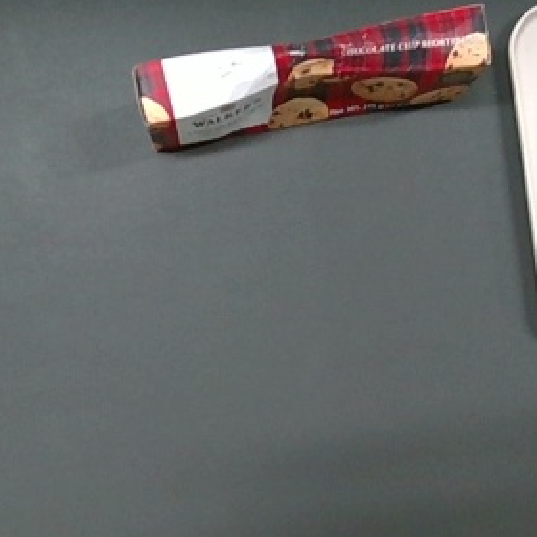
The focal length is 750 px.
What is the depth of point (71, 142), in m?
0.569
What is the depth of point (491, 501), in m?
0.611
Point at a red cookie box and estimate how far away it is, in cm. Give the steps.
Location: (413, 62)
Opposite edges: (142, 109), (489, 48)
Size in pixels = √((489 − 142)² + (109 − 48)²) = 352 px
True size ≈ 23.4 cm
Depth = focal length × true size / size in pixels = 750 × 23.4 / 352 = 49.9 cm
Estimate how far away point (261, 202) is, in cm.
57.9
